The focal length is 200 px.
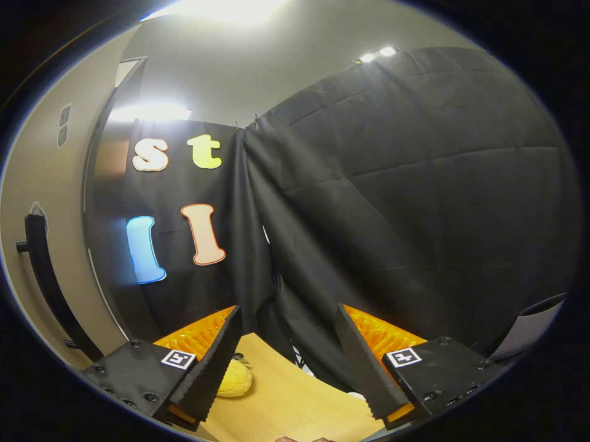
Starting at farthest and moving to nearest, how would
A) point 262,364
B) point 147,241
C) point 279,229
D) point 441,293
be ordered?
point 279,229
point 147,241
point 262,364
point 441,293

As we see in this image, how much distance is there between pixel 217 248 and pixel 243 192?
38.7cm

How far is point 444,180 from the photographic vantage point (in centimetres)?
44.7

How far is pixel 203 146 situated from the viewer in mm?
971

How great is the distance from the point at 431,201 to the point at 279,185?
0.66m

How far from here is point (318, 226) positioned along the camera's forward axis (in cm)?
77.6

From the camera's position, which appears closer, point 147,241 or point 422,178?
point 422,178

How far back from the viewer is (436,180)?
46.6 cm

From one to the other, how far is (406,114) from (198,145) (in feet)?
3.41

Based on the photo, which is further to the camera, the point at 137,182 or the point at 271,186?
the point at 271,186

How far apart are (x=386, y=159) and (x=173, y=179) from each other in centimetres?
90.7

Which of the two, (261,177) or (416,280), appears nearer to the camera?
(416,280)

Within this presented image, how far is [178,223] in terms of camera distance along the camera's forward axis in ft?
2.46

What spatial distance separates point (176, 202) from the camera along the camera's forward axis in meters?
0.77

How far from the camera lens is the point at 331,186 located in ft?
2.35

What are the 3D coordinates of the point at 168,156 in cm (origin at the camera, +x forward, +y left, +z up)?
(79.8, 64.1, 38.1)

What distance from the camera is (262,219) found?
1014 mm

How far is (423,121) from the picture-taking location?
18.14 inches

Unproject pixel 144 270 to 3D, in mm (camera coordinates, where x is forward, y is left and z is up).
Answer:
(574, 581, -214)

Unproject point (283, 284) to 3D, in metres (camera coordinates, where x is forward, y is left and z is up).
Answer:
(0.977, 0.061, -0.378)

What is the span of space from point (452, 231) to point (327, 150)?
0.57m

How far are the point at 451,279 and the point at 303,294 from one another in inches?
24.68

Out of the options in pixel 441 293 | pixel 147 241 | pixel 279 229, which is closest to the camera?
pixel 441 293
